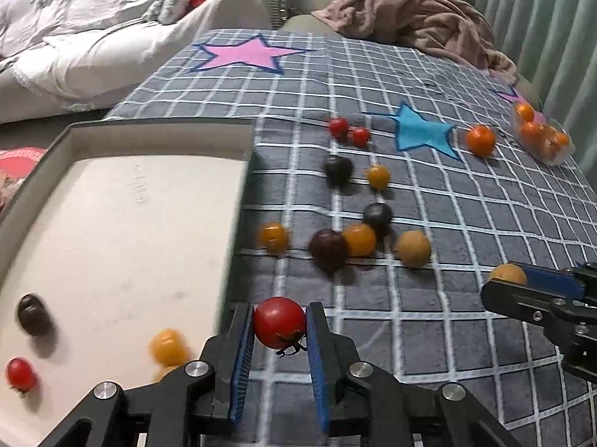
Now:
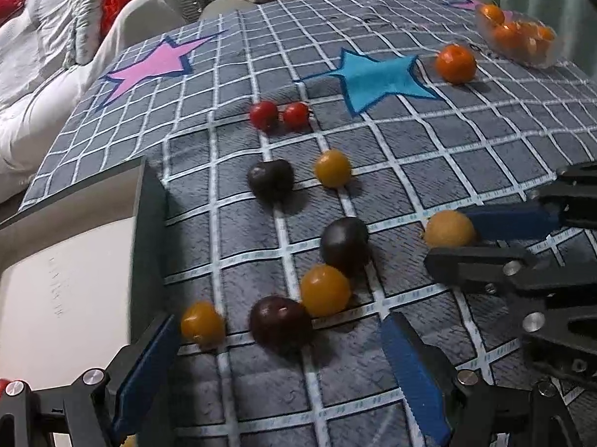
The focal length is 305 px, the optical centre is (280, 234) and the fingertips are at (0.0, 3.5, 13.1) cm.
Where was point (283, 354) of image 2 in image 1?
[324, 270]
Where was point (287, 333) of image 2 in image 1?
[332, 256]
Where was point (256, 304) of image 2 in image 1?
[318, 232]
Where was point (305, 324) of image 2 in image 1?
[343, 256]
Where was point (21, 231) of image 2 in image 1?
[114, 135]
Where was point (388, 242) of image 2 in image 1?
[401, 230]
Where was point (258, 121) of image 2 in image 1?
[334, 130]
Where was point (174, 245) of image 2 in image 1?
[254, 187]
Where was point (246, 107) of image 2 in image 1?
[325, 117]
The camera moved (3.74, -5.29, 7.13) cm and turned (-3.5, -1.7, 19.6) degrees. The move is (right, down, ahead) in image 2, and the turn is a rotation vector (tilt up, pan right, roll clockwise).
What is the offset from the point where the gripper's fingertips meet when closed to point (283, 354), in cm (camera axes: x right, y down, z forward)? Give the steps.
In image 1: (324, 270)
Lens distortion: small
Without the rotation = (324, 270) rotated by (3.5, 1.7, -19.6) degrees = (339, 233)
Disparity in y = 233 - 354 = -121 px
Pixels from centre = 233 - 234 = -1 px
Depth = (focal length * move down - pixels from centre * move ahead) / disparity = (305 * (-5.29) - (-1) * 7.13) / (-121) = (-1613.45 - (-7.13)) / (-121) = -1606.32 / (-121) = 13.3 cm
Right of the camera ~ 0.1 cm
Down from the camera ~ 5.5 cm
Offset = (right, down, depth) - fingertips = (0.1, 5.5, 13.3) - (0.0, 3.5, 13.1) = (0.1, 2.0, 0.2) cm
Between the fingers? no
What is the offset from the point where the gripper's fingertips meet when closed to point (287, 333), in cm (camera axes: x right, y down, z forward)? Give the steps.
In image 1: (332, 256)
Lens distortion: small
Without the rotation = (332, 256) rotated by (3.5, 1.7, -19.6) degrees = (342, 217)
Disparity in y = 217 - 333 = -116 px
Pixels from centre = 217 - 234 = -17 px
Depth = (focal length * move down - pixels from centre * move ahead) / disparity = (305 * (-5.29) - (-17) * 7.13) / (-116) = (-1613.45 - (-121.21)) / (-116) = -1492.24 / (-116) = 12.9 cm
Right of the camera = (x - centre x) * depth / focal length = (287 - 280) * 12.9 / 305 = 0.3 cm
Down from the camera = (y - centre y) * depth / focal length = (333 - 234) * 12.9 / 305 = 4.2 cm
Offset = (right, down, depth) - fingertips = (0.3, 4.2, 12.9) - (0.0, 3.5, 13.1) = (0.3, 0.7, -0.2) cm
Between the fingers? yes
